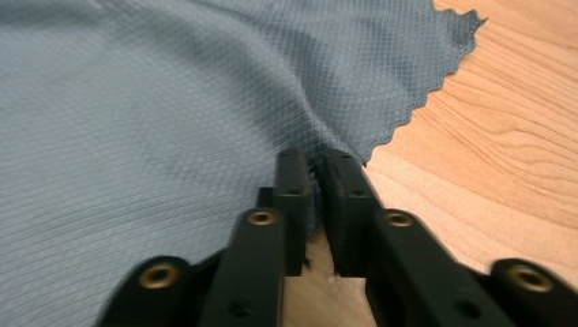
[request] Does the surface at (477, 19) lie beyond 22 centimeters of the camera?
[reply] No.
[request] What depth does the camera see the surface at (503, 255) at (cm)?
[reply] Approx. 10.8 centimeters.
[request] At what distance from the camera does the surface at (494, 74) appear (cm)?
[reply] Approx. 14.2 centimeters.
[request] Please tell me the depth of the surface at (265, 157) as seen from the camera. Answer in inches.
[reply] Approx. 4.0 inches.
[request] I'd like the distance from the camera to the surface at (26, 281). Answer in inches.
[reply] Approx. 3.2 inches.
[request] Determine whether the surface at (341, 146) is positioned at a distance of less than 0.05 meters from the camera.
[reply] No.
